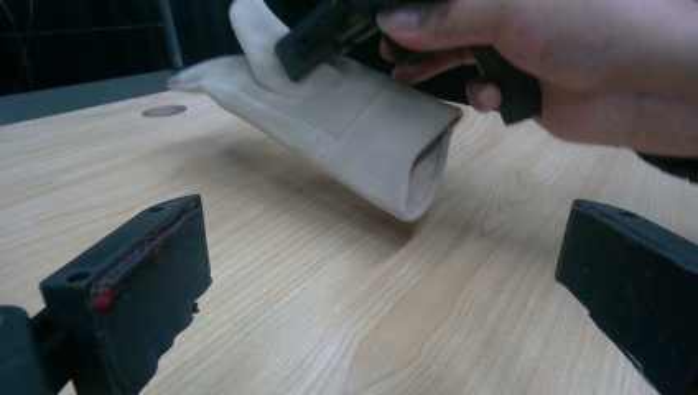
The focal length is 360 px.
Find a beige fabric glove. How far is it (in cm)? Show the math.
Location: (359, 124)
Endpoints: (295, 150), (347, 59)
Apparent size = √((347 − 295)² + (150 − 59)²) = 105 px
Actual size ≈ 6.5 cm
Distance from the camera = focal length × actual size ÷ apparent size = 360 × 6.5 ÷ 105 = 22.3 cm
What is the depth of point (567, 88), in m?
0.15
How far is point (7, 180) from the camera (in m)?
0.28
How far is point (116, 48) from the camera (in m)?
1.15
